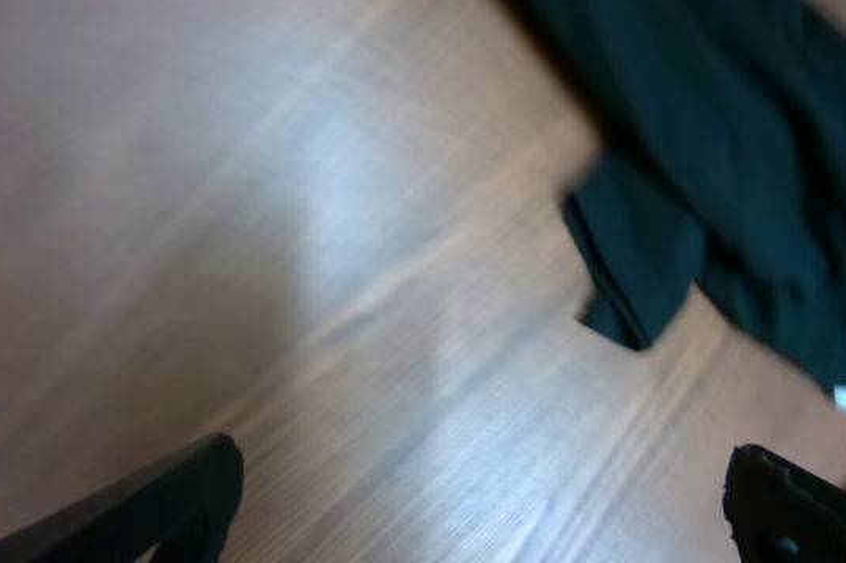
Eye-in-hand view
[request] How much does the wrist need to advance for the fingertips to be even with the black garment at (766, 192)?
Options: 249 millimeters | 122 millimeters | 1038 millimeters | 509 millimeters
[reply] 249 millimeters
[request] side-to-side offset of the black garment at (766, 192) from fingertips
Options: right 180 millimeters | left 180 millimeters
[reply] right 180 millimeters
